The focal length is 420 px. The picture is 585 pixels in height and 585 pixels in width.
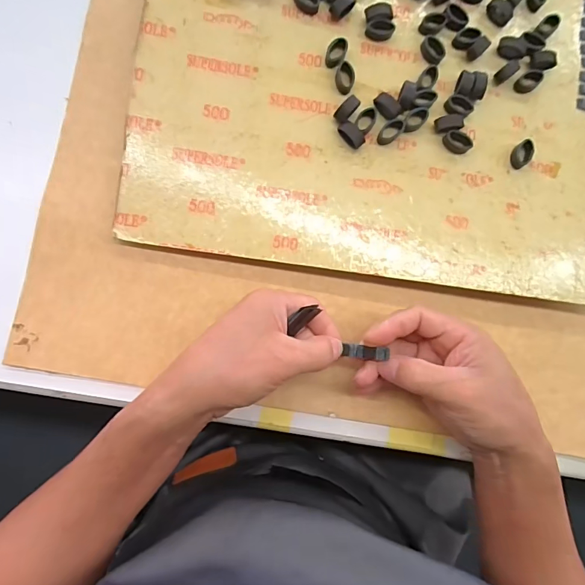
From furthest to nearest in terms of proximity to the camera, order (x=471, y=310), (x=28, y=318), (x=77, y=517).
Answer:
1. (x=471, y=310)
2. (x=28, y=318)
3. (x=77, y=517)

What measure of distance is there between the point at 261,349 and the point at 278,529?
0.437 ft

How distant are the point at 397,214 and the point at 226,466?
0.984ft

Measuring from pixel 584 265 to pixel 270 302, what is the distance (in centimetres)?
25.8

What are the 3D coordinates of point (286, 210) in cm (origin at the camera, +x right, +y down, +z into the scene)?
(-0.5, -6.2, 31.7)

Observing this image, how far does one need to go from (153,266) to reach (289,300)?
0.117 metres

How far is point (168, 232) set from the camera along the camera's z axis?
31.2 cm

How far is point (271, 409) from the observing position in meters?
0.317

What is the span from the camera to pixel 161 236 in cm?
31.1

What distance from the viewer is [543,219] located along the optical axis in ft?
1.087

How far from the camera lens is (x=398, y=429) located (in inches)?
12.81

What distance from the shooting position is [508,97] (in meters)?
0.340

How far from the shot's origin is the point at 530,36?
0.336 meters

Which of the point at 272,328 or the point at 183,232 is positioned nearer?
the point at 272,328

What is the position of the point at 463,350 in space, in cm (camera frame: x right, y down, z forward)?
(11.5, 3.9, 28.0)

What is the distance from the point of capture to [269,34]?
32.2 centimetres

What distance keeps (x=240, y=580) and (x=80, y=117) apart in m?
0.341

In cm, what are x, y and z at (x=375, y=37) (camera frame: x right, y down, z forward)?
(6.6, -20.1, 32.7)

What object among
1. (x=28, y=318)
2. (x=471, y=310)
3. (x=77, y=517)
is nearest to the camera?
(x=77, y=517)

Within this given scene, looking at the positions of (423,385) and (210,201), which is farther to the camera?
(210,201)

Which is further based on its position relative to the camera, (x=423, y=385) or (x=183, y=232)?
(x=183, y=232)

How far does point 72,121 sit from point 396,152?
0.251 meters

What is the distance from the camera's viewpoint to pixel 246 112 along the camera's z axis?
1.041 feet
